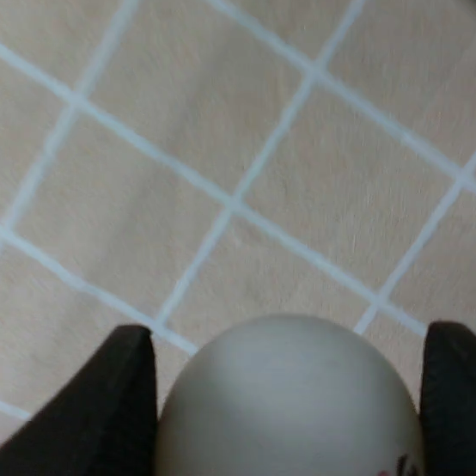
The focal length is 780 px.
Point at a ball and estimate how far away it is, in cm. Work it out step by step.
Pixel: (288, 404)
Edge pixels: (168, 395), (408, 395)
Size in pixels = 408 - 168 = 240 px
True size: about 3.6 cm
Distance = focal length * true size / size in pixels = 780 * 3.6 / 240 = 11.7 cm
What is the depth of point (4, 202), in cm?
20.2
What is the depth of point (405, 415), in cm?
11.4
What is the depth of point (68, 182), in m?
0.202
